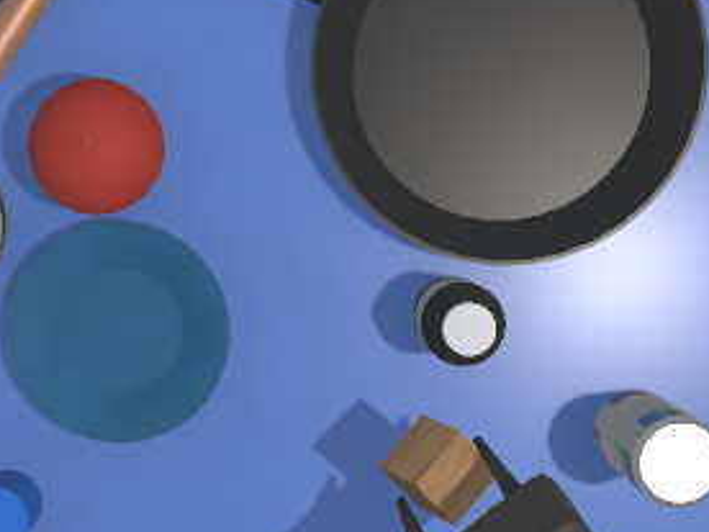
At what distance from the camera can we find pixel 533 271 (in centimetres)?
108.9

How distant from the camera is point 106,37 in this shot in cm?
107.3

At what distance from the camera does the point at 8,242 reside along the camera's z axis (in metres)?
1.077

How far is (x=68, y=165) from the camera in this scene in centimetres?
100.2

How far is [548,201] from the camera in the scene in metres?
1.083

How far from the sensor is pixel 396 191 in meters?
1.069

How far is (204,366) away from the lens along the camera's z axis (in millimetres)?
1070

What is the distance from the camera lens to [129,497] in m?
1.086
